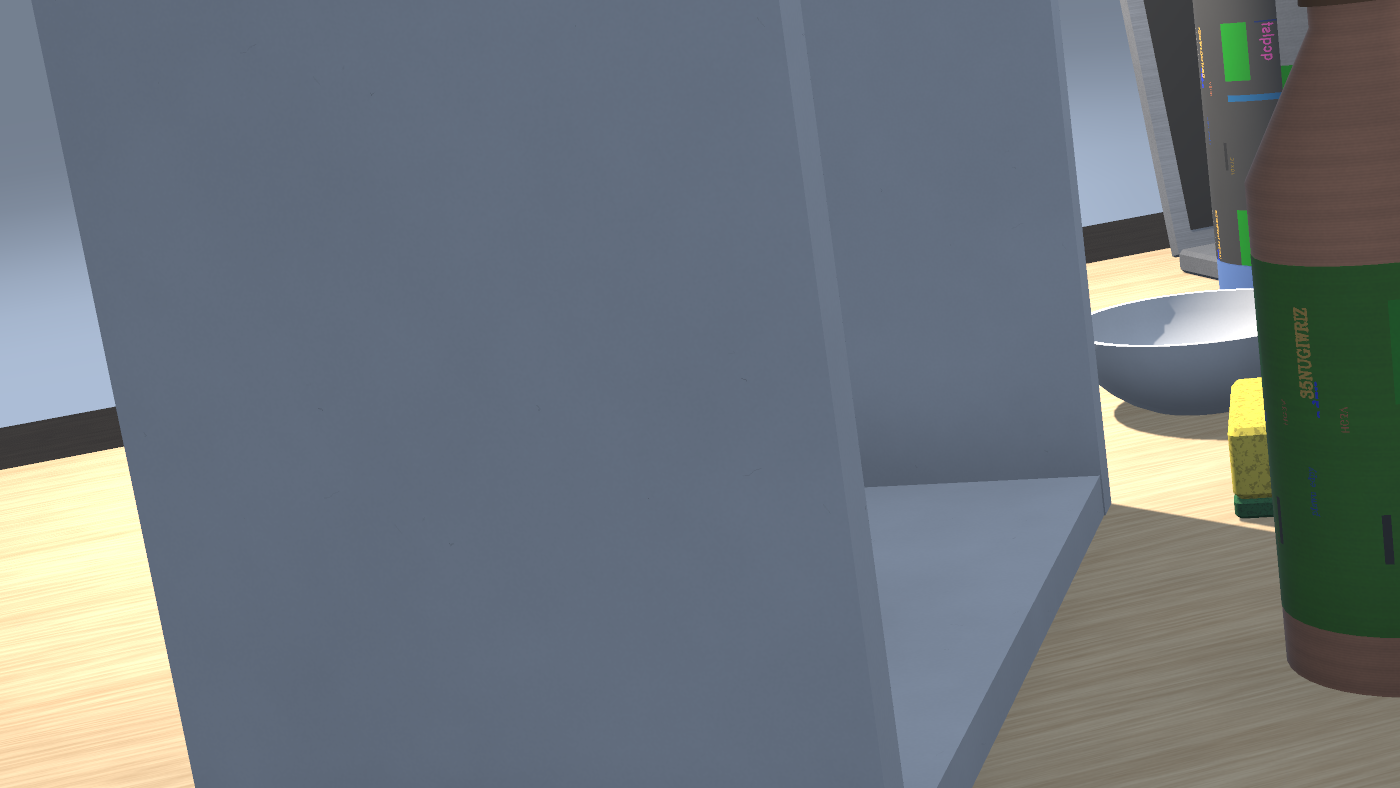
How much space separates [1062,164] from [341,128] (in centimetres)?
30.0

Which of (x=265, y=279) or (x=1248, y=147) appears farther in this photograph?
(x=1248, y=147)

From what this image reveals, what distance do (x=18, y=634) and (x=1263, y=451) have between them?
42.2 centimetres

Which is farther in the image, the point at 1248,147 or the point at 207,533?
the point at 1248,147

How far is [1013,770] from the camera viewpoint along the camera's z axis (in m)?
0.48

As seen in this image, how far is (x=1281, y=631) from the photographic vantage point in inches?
21.51

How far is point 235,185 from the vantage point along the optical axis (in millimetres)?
421

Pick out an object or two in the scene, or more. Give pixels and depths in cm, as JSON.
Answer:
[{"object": "bowl", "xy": [1178, 366], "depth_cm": 74.6}]

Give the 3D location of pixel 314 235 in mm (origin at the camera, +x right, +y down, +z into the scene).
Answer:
(-78, -32, 418)

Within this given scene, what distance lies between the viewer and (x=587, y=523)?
0.41m

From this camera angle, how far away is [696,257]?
0.39 m

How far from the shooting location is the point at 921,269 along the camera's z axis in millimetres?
670

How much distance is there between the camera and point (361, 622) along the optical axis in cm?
43.7

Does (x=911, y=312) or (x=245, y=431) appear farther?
(x=911, y=312)

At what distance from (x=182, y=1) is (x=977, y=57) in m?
0.30

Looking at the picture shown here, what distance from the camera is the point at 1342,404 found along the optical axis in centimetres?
48.2

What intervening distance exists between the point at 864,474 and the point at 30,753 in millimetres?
277

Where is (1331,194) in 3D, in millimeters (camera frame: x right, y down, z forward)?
(143, -45, 471)
